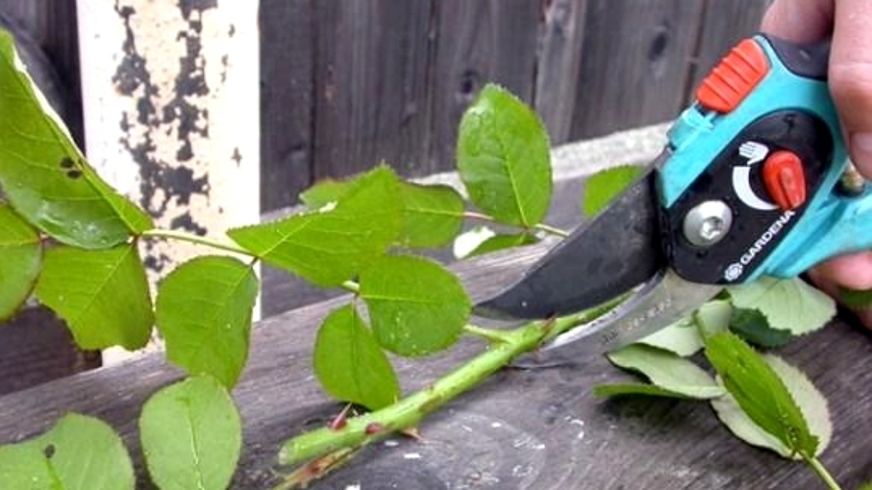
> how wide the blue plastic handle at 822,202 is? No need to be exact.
About 5 cm
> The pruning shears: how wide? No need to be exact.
About 5 cm
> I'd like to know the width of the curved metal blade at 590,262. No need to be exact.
About 2 cm
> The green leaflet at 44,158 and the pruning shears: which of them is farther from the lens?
The pruning shears
